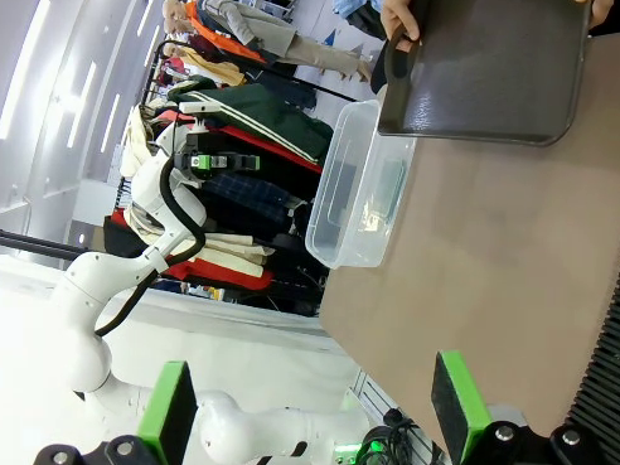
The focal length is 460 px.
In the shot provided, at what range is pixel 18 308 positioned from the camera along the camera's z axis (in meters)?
1.268

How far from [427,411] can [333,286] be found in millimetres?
468

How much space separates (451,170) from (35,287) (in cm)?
134.5

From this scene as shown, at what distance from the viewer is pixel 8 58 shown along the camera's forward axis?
2.705m

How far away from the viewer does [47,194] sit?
407.9cm

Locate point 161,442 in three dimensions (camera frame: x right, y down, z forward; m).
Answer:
(-0.037, 0.053, 0.103)

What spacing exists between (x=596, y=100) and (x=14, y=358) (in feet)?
5.378

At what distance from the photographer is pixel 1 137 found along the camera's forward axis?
2962 mm

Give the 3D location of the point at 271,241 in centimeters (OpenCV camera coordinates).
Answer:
(-19.0, 4.4, 225.2)

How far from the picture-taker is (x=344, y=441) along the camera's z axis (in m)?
0.977

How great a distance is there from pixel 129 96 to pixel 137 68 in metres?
0.379

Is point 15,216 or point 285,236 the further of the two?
point 15,216

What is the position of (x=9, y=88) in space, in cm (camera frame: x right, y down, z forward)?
(-231.3, -111.3, 286.2)

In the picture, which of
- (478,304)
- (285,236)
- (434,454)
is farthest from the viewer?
(285,236)

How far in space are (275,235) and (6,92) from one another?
2475 millimetres

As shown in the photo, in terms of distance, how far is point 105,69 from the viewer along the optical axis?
452.3cm

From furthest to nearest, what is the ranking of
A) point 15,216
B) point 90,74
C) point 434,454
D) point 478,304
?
point 90,74 → point 15,216 → point 434,454 → point 478,304

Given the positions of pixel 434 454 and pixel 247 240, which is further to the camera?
pixel 247 240

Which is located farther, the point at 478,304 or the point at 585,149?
the point at 478,304

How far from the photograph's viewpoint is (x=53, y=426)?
125.7 centimetres

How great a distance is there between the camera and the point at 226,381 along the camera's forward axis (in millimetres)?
1808

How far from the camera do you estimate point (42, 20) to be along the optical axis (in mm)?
2948

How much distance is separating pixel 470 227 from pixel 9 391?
4.797 ft
